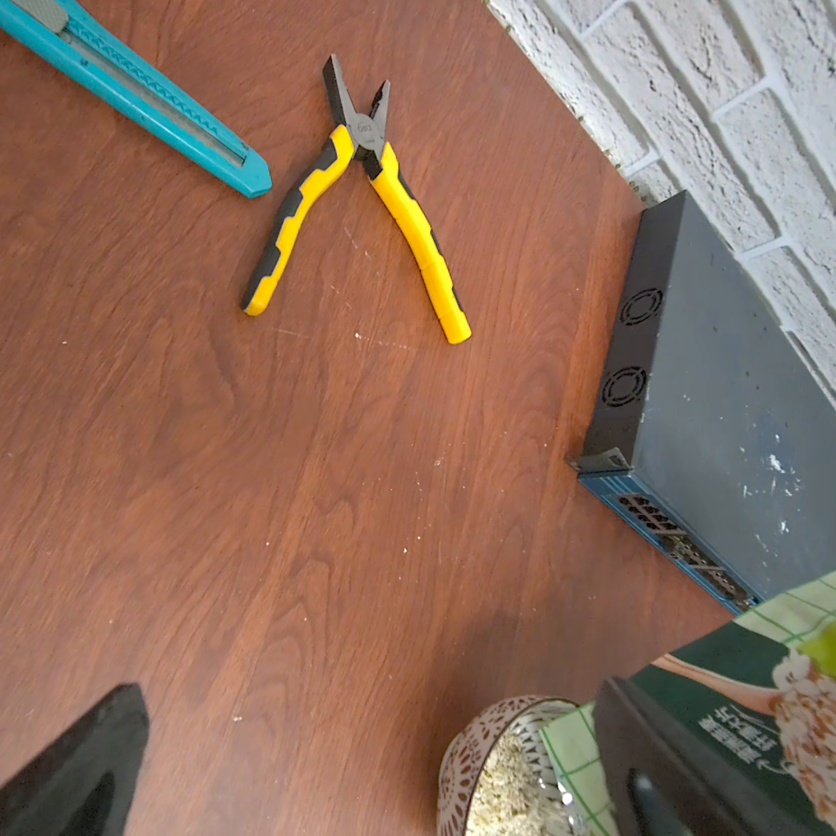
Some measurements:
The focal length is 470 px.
Where do I need to move, side to side and up and down, to be pointing at the breakfast bowl near (466,754)? I need it in centimetres. -> Correction is 5 centimeters right and 15 centimeters down.
Can you tell how far the breakfast bowl near (466,754) is from the camera? I need it in centimetres. -> Around 23 centimeters.
